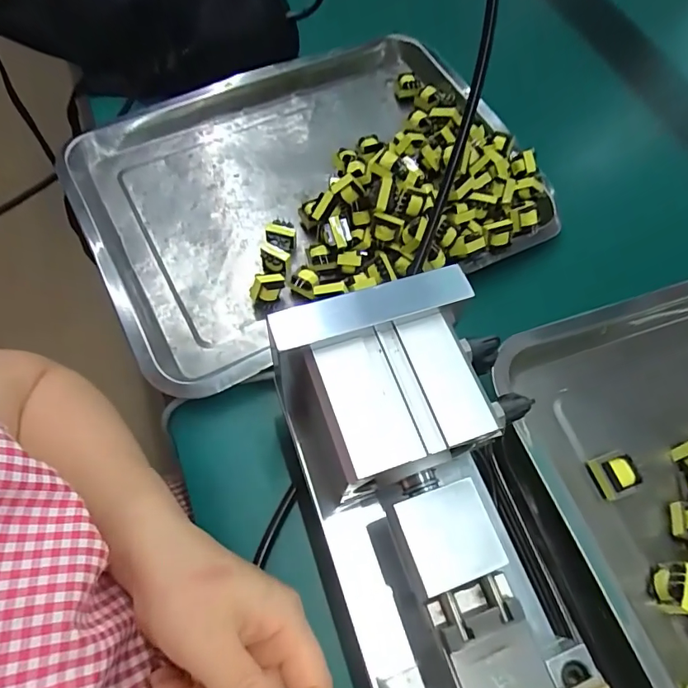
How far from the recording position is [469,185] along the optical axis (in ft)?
1.245

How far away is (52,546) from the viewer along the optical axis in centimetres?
20.7

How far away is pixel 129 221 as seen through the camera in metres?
0.397

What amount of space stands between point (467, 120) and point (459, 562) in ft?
0.936

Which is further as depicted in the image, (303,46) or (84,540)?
(303,46)

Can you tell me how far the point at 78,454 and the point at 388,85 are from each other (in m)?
0.445

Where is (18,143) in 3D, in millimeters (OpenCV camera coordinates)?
(-385, -237, 551)

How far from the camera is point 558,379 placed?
1.026ft

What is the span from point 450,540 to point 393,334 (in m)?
0.097

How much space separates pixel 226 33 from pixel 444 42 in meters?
0.379

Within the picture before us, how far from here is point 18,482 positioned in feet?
0.670

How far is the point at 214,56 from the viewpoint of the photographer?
0.588 metres

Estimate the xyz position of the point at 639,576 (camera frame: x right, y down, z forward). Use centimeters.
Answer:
(17.6, 13.8, 27.6)

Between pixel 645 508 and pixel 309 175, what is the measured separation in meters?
0.374

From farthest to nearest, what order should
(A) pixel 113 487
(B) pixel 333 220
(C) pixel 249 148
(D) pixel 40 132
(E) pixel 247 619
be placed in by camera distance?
(D) pixel 40 132
(C) pixel 249 148
(B) pixel 333 220
(A) pixel 113 487
(E) pixel 247 619

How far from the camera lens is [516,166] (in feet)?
1.354

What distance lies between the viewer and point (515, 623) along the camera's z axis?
0.197 metres

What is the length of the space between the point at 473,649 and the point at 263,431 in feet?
0.641

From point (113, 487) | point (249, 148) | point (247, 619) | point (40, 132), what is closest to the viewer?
point (247, 619)

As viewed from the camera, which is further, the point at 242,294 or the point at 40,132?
the point at 40,132

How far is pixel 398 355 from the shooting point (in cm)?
22.4

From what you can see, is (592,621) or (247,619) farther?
(592,621)

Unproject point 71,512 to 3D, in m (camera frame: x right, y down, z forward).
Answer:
(-0.129, 0.080, 0.219)
